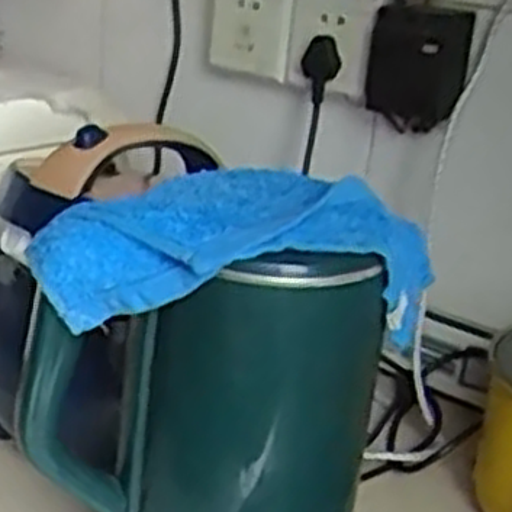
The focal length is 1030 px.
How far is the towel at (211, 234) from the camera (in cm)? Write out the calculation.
Endpoints: (28, 244), (431, 262)
Real size ≈ 21.8 cm
Size in the image = √((431 - 28)² + (262 - 244)²) = 403 px
Depth = focal length × real size / size in the image = 1030 × 21.8 / 403 = 55.7 cm
